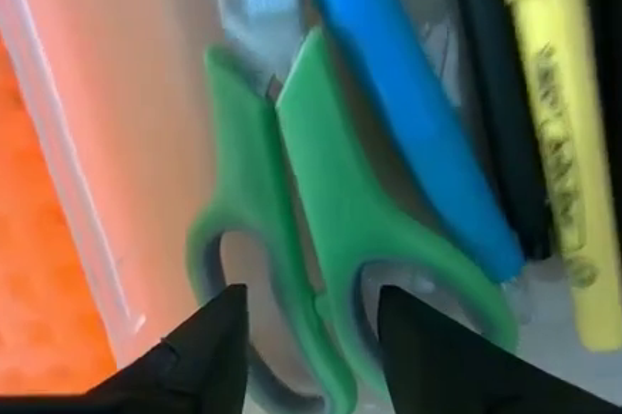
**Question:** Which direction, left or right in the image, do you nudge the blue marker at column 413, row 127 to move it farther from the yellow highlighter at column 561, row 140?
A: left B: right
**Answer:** A

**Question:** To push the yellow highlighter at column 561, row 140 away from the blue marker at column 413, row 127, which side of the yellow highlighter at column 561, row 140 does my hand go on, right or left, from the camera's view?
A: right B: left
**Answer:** B

